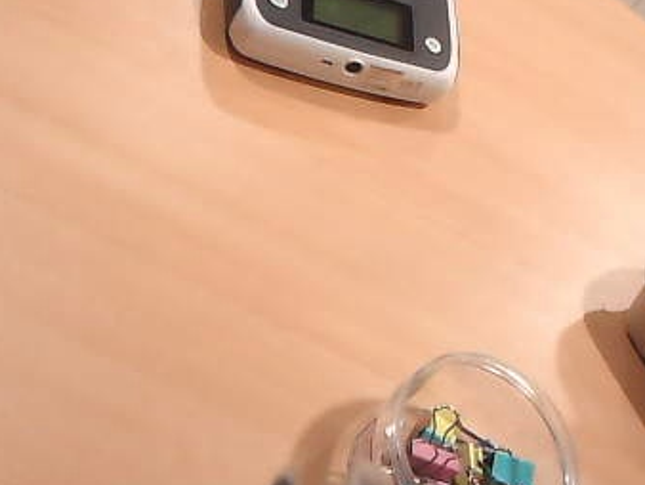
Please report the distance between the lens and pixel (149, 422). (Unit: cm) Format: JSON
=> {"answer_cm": 43.0}
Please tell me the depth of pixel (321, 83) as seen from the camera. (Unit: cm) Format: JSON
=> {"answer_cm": 61.2}
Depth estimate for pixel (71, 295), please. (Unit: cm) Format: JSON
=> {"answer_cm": 45.1}
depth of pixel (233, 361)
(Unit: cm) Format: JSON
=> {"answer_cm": 46.4}
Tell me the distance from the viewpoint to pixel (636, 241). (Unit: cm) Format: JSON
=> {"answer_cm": 65.0}
